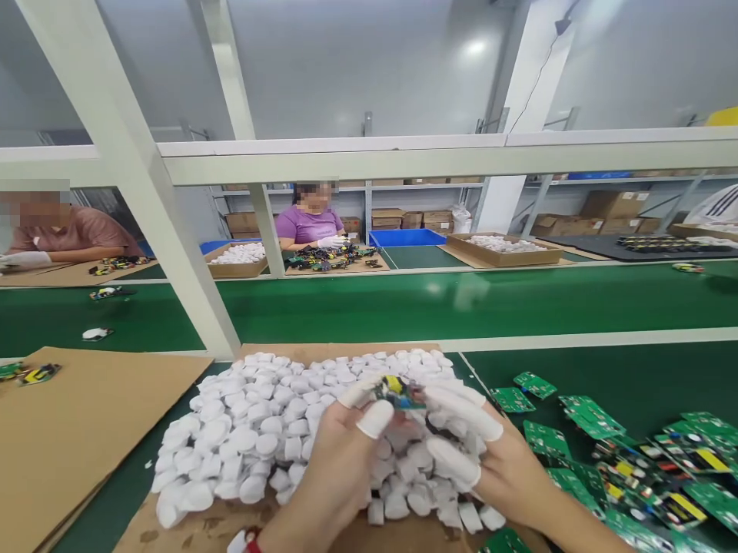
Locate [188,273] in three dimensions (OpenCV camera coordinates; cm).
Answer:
(-25.1, -0.6, 31.1)

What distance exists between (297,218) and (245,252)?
404mm

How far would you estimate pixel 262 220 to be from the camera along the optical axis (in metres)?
0.687

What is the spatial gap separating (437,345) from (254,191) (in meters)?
0.693

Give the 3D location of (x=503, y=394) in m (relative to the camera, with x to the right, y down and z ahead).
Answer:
(0.190, 0.223, 0.367)

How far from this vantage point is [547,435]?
0.316 metres

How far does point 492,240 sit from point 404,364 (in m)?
1.061

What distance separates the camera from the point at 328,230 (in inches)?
53.76

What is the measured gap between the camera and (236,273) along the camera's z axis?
817 mm

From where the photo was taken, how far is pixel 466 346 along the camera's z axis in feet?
1.531

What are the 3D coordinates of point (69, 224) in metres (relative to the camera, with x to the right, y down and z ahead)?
(-1.429, -0.334, 1.010)

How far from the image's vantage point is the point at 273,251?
0.751m

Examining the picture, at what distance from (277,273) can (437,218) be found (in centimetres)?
323.4

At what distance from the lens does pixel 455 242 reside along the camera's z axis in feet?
3.752

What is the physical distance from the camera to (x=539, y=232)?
3764mm

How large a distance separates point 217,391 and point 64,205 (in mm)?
1497

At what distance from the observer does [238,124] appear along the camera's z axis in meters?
0.540

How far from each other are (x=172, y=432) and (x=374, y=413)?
0.254 metres
